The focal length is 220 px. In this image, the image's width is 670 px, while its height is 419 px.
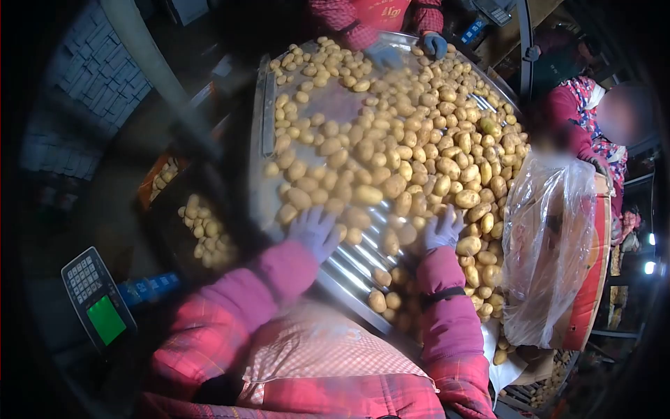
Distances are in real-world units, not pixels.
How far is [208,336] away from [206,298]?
0.296 feet

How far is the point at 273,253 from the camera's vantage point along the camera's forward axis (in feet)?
1.177

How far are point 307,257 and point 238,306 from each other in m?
0.163

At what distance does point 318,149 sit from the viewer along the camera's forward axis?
516mm

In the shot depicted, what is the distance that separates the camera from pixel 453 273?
357 mm

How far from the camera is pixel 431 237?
1.411ft

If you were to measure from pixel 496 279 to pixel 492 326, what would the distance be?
21.7 centimetres

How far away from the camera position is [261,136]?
47.9 centimetres

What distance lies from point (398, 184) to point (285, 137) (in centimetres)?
29.6

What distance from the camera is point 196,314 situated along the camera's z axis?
0.216m

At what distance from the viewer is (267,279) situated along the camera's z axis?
0.338m

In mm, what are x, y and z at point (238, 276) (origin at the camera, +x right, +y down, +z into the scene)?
(-172, 112, 311)

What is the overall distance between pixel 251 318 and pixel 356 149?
435 mm

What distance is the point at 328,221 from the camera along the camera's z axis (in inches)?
17.21

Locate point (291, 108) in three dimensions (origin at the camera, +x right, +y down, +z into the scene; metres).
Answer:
(-0.135, -0.265, 0.513)

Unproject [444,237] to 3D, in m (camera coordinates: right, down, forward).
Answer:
(0.218, 0.063, 0.423)

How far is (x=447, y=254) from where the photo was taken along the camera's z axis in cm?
38.5
